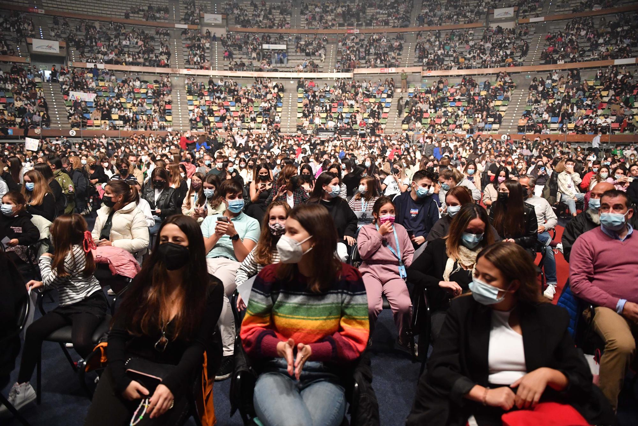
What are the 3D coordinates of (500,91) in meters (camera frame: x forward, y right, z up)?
(23.36, 10.24, 6.82)

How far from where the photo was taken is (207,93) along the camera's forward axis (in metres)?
25.8

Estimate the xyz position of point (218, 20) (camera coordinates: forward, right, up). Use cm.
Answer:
(3014, -730, 1395)

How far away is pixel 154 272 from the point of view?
2264 mm

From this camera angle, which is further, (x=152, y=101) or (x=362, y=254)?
(x=152, y=101)

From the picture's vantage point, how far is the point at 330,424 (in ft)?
6.22

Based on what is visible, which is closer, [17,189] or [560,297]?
[560,297]

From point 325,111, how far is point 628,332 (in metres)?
23.7

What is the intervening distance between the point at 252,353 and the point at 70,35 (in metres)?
30.1

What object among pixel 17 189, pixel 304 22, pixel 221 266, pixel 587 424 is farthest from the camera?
pixel 304 22

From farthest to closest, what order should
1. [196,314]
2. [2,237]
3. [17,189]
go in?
1. [17,189]
2. [2,237]
3. [196,314]

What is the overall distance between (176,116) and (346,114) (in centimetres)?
1013

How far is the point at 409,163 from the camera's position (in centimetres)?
1120

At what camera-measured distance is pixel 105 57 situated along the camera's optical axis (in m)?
25.3

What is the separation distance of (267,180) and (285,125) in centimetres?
2014

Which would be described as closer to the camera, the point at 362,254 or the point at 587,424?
the point at 587,424

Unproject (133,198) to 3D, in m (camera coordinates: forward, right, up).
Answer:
(4.33, -1.94, 0.15)

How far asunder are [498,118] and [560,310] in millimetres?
22564

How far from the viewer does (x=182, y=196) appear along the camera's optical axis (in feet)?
20.8

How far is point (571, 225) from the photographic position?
405cm

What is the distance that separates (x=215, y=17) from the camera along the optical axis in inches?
1184

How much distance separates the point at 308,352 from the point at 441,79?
2619cm

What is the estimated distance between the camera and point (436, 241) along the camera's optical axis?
3.22 m
